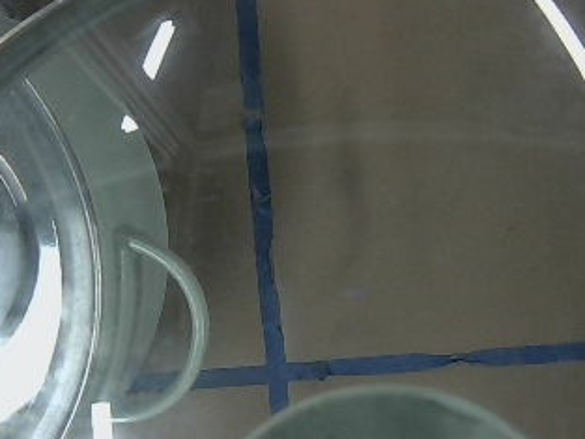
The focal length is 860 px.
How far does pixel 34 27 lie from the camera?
192mm

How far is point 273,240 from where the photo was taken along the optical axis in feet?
1.423

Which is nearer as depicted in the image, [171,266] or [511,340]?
[171,266]

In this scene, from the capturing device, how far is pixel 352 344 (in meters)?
0.437

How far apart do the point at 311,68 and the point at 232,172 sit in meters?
0.064

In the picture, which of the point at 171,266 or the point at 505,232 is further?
the point at 505,232

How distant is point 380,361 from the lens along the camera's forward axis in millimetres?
437

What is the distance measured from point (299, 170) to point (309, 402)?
0.283 metres

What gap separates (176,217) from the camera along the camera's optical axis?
1.427ft

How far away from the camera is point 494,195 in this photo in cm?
42.7

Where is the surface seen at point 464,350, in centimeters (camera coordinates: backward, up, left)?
(-43.5, -6.7, -8.7)

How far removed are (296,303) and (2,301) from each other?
14.7 cm

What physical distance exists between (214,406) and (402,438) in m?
0.306

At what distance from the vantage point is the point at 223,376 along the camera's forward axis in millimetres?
442

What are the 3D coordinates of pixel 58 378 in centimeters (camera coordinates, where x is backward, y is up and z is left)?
(-31.4, -5.7, 8.4)

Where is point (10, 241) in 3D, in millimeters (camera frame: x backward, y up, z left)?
(-344, -9, 111)

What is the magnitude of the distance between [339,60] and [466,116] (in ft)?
0.225

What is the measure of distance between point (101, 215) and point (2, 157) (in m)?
0.045

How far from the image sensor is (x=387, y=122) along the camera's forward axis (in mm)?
425

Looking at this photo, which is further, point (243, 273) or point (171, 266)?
point (243, 273)

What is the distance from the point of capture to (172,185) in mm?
433
